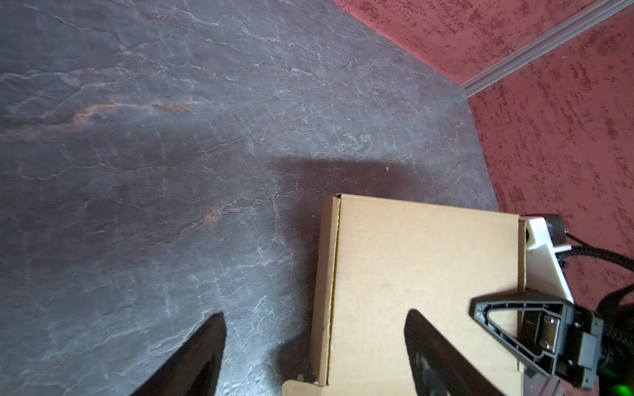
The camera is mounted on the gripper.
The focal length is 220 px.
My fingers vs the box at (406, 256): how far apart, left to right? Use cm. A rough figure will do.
Probably 8 centimetres right.
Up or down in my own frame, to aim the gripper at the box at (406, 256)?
Shift down.
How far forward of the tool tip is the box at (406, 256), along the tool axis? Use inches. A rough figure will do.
I'd say 4 inches.
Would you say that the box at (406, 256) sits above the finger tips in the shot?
Yes.
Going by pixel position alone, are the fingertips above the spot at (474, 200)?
No.
